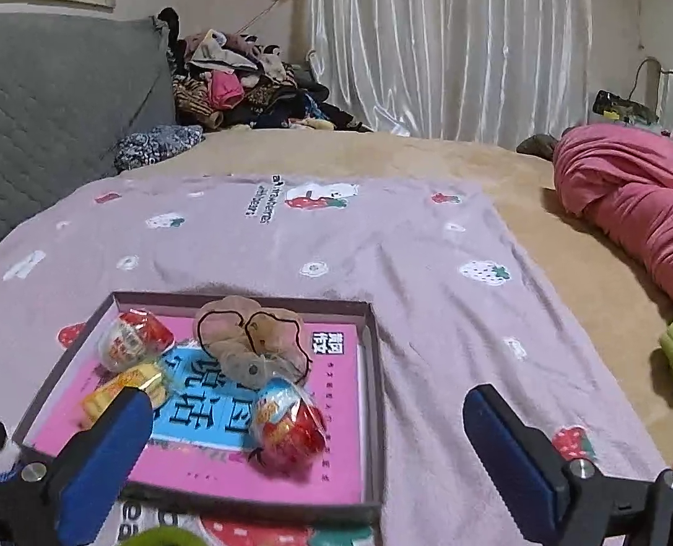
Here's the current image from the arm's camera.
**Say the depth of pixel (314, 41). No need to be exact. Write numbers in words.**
Seven feet

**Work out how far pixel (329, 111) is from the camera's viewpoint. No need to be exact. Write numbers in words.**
Seven feet

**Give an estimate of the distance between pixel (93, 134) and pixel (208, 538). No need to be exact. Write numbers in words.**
Four feet

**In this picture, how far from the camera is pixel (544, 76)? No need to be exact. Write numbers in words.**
Seven feet

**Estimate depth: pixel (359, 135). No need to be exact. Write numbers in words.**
Five feet

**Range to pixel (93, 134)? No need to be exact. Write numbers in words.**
Three feet

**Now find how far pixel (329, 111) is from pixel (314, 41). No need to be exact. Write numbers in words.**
Two feet

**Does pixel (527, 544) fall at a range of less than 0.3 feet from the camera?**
Nope

